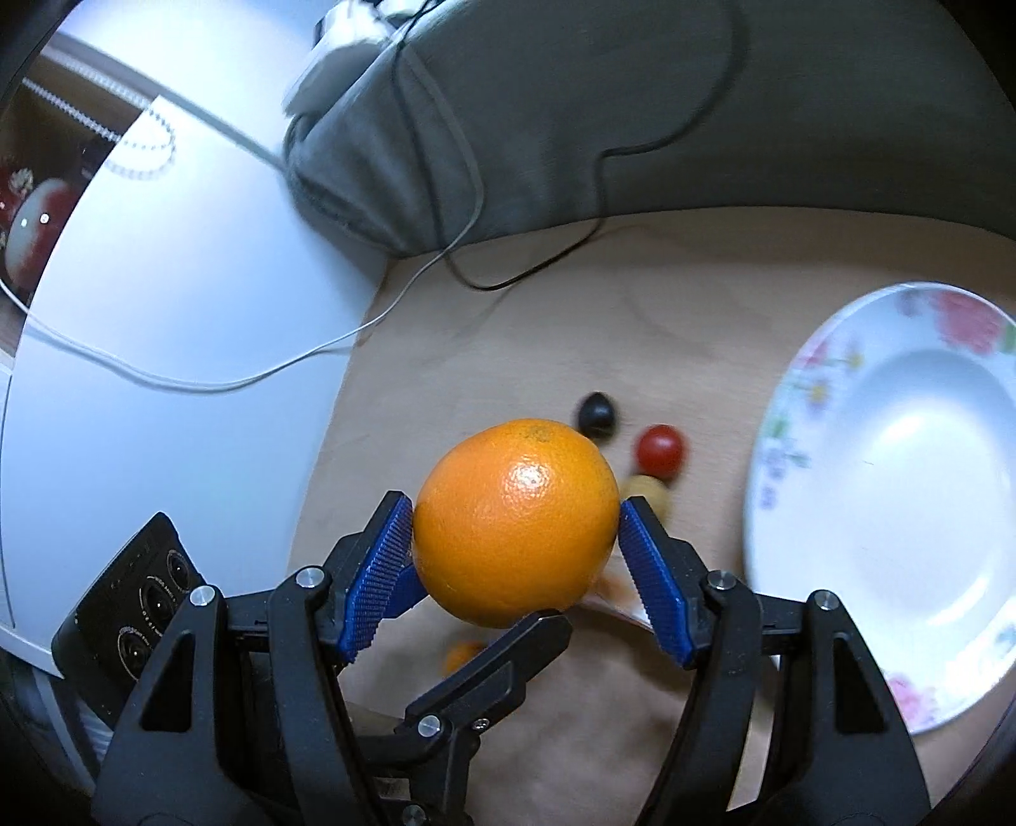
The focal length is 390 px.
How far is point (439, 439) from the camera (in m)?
0.28
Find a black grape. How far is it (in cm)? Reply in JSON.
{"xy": [595, 410], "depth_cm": 19.3}
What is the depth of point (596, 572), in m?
0.10
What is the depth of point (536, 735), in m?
0.15
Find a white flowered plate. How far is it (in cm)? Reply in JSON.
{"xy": [781, 433], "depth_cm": 12.3}
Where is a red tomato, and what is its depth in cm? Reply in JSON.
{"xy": [661, 450], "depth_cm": 16.3}
